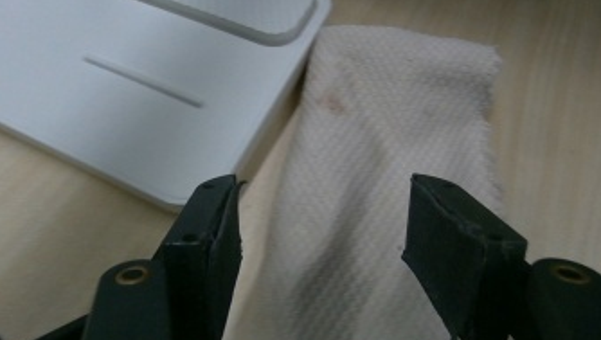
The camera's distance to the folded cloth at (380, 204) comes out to 5.8 inches.
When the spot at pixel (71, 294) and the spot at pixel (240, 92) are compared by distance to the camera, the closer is the spot at pixel (71, 294).
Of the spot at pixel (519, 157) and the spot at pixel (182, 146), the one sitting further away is the spot at pixel (519, 157).
